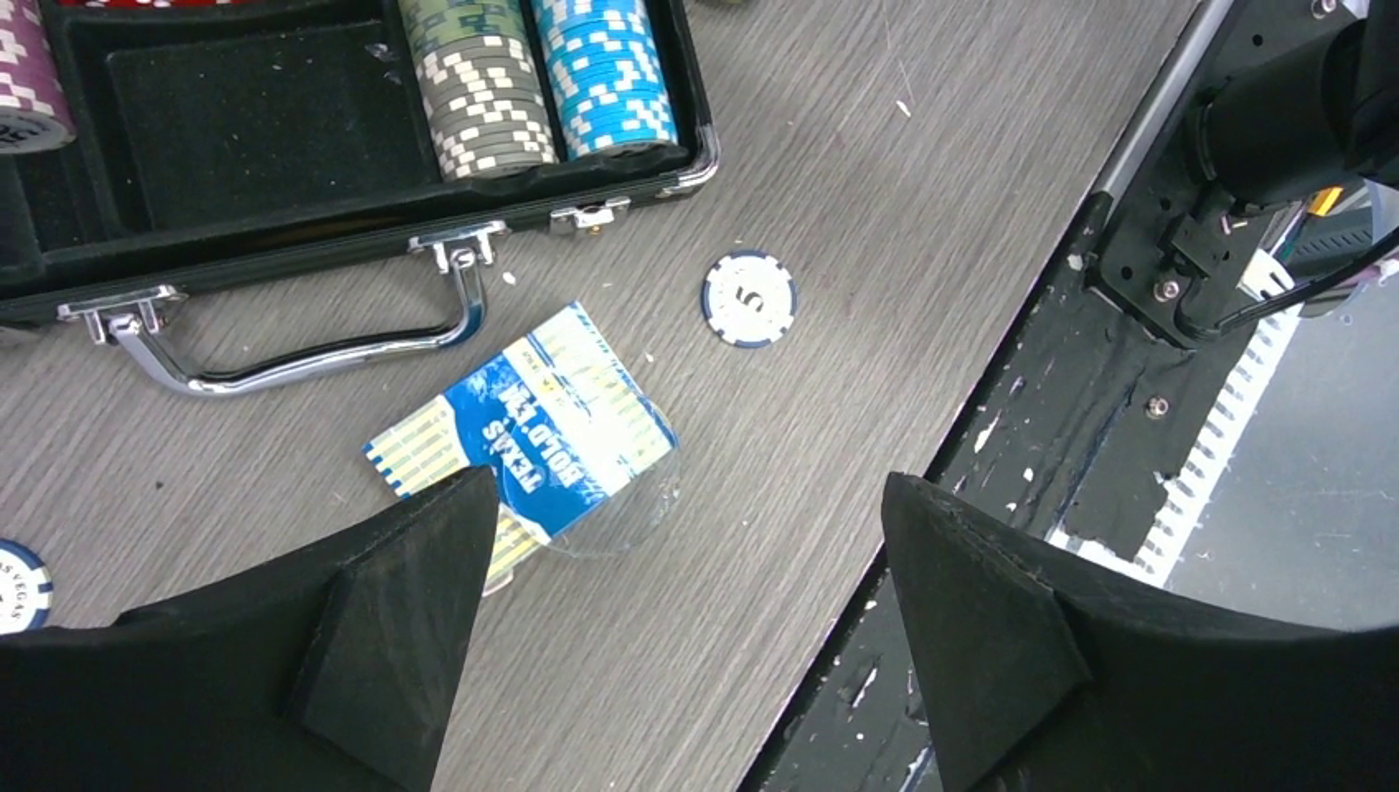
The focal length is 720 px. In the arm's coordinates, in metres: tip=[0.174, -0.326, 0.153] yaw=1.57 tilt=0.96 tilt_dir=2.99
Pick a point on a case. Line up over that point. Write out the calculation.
Case: at (244, 174)
Where the gripper would land: (624, 469)
Gap right in the image ≈ -0.133 m
Gap up in the image ≈ 0.104 m
Image right, in the arm's axes = (cos(yaw), sin(yaw)) = (cos(1.57), sin(1.57)) = (0.001, 1.000)
Image up, in the arm's axes = (-sin(yaw), cos(yaw)) = (-1.000, 0.001)
Move = gap right × image right + gap up × image up = -0.133 × (0.001, 1.000) + 0.104 × (-1.000, 0.001) = (-0.104, -0.133) m
Goal = tip + move = (0.174, -0.326) + (-0.104, -0.133) = (0.070, -0.459) m
Length of the move = √((-0.104)² + (-0.133)²) = 0.169 m
Already lined up (within 0.02 m)? 0.169 ≥ 0.02, so no
